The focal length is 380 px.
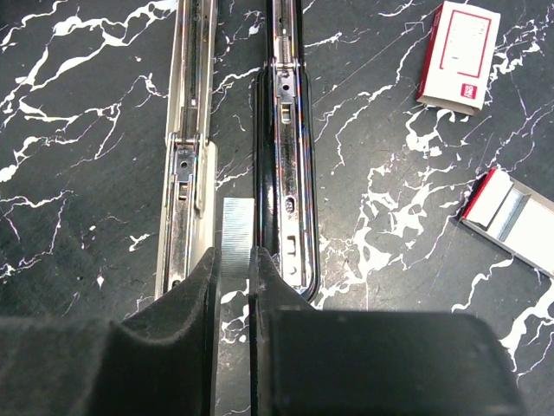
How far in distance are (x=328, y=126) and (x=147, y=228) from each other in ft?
0.448

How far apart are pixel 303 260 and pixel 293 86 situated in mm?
104

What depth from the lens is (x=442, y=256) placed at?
0.801 feet

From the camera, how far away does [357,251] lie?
24.2 cm

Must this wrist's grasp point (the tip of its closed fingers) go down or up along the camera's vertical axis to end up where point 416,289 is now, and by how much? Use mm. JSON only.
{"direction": "down", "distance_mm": 32}

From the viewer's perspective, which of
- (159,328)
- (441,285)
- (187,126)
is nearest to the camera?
(159,328)

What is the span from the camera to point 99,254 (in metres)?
0.236

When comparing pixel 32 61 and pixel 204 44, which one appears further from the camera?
pixel 32 61

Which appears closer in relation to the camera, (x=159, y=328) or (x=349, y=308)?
(x=159, y=328)

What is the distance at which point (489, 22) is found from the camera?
25.4 centimetres

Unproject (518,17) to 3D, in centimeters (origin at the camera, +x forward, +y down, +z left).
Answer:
(26.8, -13.1, -16.7)

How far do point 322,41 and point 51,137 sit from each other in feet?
0.642

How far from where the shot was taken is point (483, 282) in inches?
9.57

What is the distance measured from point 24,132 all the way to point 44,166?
29 mm

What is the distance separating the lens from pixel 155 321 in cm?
7.6

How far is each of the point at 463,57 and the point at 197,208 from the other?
197 millimetres

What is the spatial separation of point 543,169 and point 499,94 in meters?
0.057

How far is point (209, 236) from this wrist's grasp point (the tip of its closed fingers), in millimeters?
88

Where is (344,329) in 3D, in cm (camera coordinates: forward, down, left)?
(3.4, 1.1, -0.6)

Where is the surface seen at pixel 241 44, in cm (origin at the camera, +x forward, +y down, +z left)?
(25.8, -11.2, 2.5)

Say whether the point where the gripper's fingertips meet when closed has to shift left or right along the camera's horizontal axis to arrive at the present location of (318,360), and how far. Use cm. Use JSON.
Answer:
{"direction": "right", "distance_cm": 2.0}

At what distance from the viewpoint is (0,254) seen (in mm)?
233

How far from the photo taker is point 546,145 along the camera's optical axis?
25.6 cm

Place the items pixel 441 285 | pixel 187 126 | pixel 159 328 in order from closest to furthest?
1. pixel 159 328
2. pixel 187 126
3. pixel 441 285

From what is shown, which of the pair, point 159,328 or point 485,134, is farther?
point 485,134

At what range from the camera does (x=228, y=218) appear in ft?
0.502

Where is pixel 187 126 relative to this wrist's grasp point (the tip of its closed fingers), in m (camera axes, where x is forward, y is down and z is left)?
(0.072, -0.067, 0.037)
